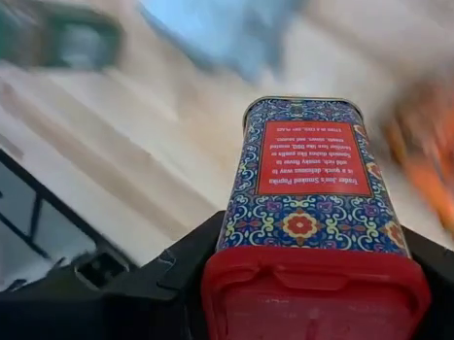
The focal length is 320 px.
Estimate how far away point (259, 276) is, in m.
0.060
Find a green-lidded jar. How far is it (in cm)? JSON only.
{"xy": [34, 33], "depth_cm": 21.5}
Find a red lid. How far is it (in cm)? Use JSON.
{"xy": [294, 297], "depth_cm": 6.0}
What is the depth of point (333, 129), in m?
0.099
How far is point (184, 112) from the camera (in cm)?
28.3
